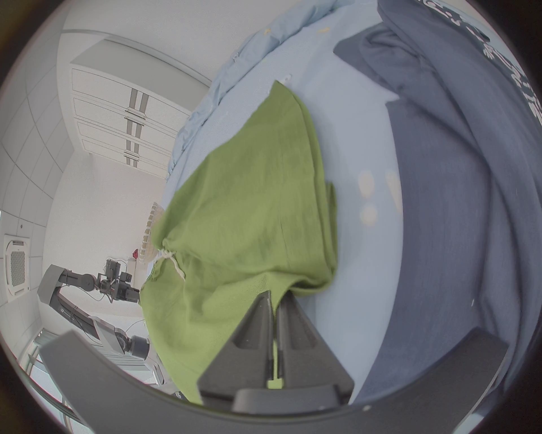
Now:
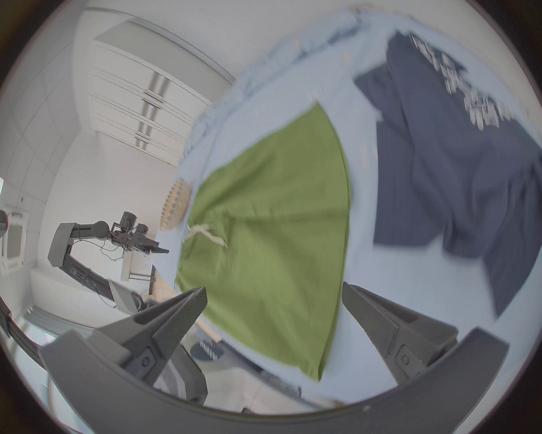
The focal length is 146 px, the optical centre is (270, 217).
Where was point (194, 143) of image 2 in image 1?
[175, 158]
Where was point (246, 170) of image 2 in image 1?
[187, 209]
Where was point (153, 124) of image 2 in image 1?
[140, 141]
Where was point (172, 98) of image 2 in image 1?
[153, 114]
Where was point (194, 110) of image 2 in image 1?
[177, 123]
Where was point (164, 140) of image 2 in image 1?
[153, 155]
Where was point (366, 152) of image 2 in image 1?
[372, 176]
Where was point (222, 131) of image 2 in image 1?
[193, 145]
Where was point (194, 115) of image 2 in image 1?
[177, 128]
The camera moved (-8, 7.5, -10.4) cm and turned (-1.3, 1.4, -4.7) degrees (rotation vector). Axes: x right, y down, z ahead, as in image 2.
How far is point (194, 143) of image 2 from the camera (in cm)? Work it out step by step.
In image 1: (175, 158)
Lens distortion: too large to triangulate
Estimated depth ≈ 97.2 cm
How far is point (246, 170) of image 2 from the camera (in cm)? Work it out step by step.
In image 1: (187, 209)
Lens distortion: too large to triangulate
Estimated depth ≈ 31.0 cm
